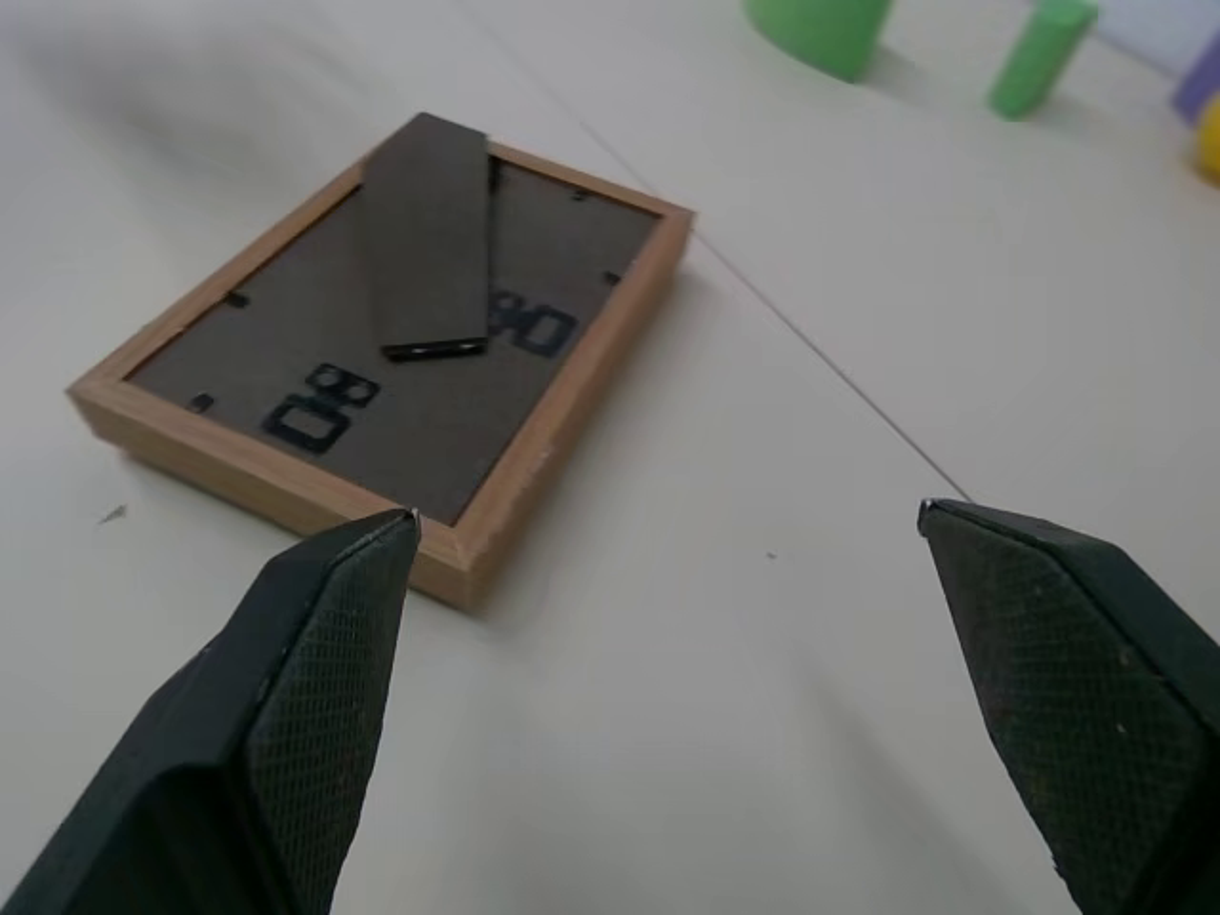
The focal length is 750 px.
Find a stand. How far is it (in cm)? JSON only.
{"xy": [433, 233], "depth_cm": 24.2}
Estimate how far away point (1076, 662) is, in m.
0.070
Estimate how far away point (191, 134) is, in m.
0.298
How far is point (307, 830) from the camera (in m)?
0.065
